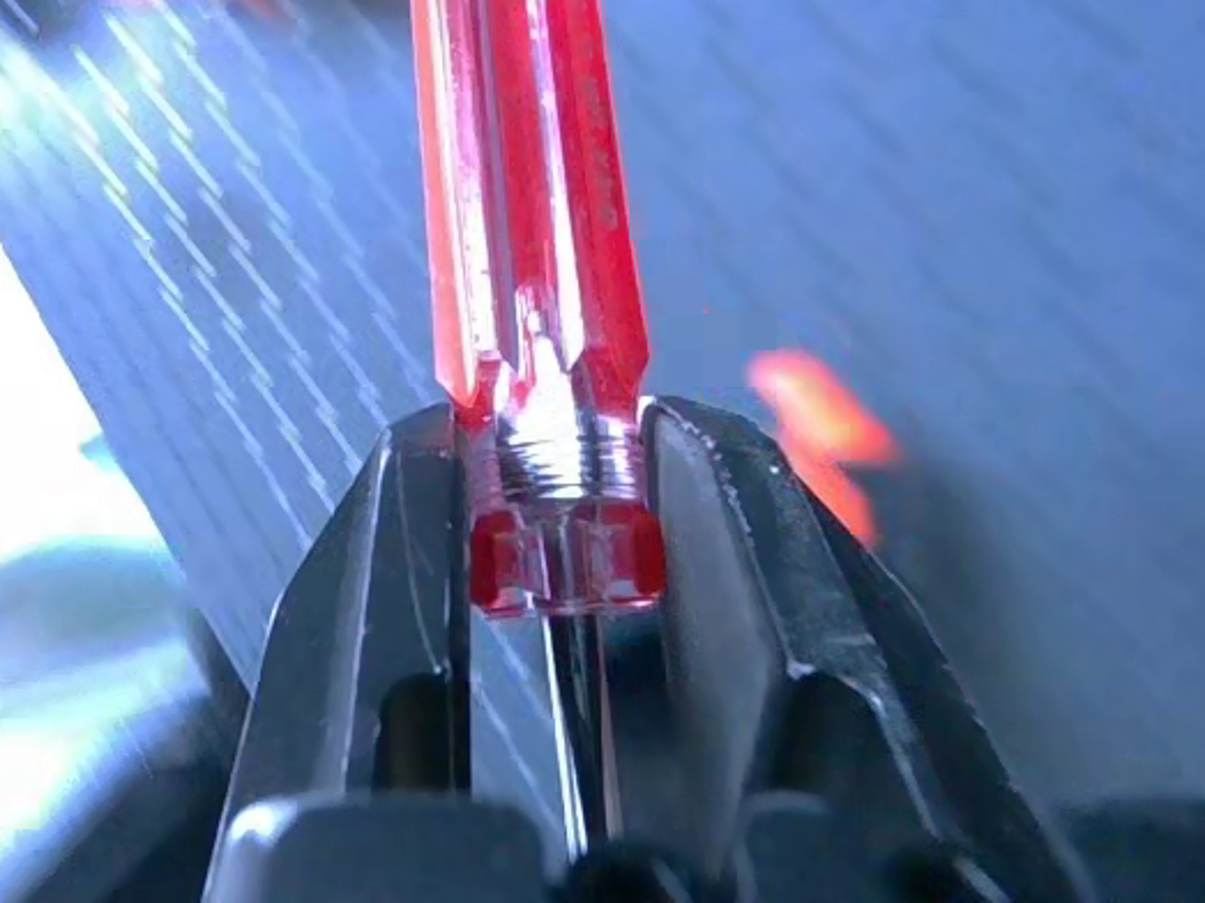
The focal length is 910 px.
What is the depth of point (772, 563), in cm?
6.8
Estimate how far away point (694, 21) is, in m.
0.221
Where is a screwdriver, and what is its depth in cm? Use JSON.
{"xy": [535, 282], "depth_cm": 10.1}
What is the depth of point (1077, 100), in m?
0.190
